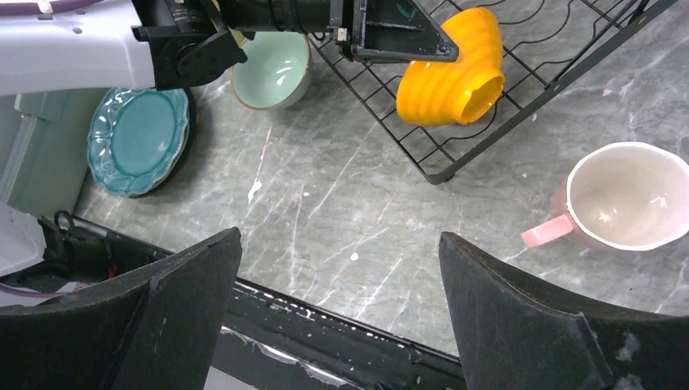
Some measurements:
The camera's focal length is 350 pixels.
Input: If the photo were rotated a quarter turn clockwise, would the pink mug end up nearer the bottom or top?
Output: bottom
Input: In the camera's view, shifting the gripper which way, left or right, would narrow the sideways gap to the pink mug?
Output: right
